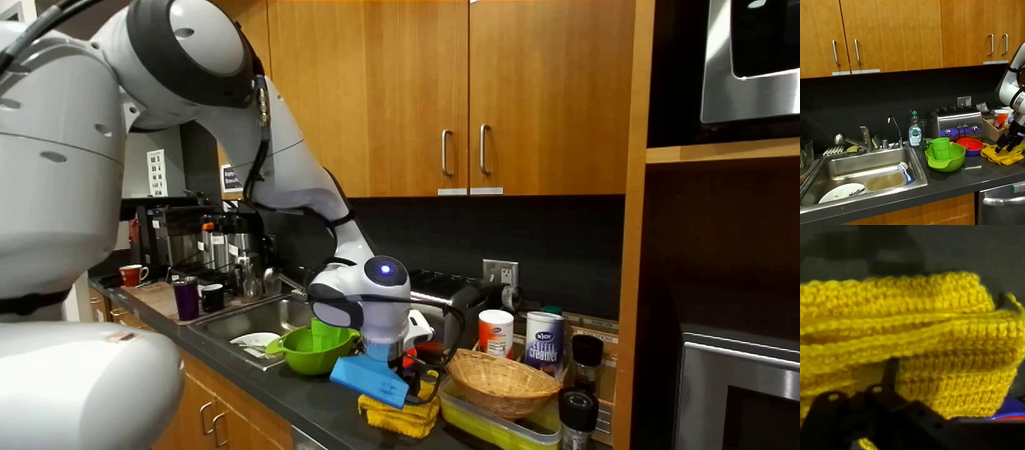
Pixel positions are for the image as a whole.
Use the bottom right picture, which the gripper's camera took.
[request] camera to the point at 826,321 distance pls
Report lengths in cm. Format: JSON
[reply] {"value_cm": 13.4}
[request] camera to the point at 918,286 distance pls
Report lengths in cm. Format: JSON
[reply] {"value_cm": 14.8}
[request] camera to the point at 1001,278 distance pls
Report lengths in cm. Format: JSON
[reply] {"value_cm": 17.8}
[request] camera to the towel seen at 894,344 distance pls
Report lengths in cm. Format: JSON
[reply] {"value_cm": 14.0}
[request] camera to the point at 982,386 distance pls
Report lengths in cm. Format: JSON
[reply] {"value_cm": 18.1}
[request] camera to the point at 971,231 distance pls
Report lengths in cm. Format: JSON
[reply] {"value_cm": 15.1}
